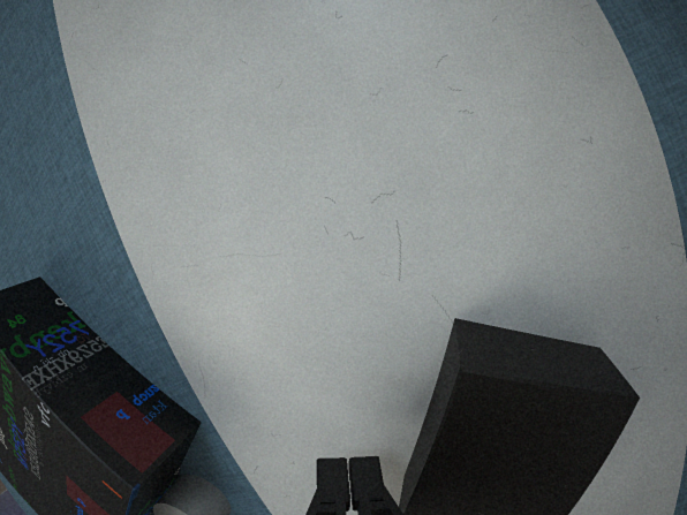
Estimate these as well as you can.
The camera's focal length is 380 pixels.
### Is the gripper more to the left than the box at (73, 419) is? Answer yes or no.
No.

### Is the gripper more to the left than the cylinder at (193, 510) is? Answer yes or no.
No.

### Is the gripper more to the left than the box at (511, 438) is? Answer yes or no.
Yes.

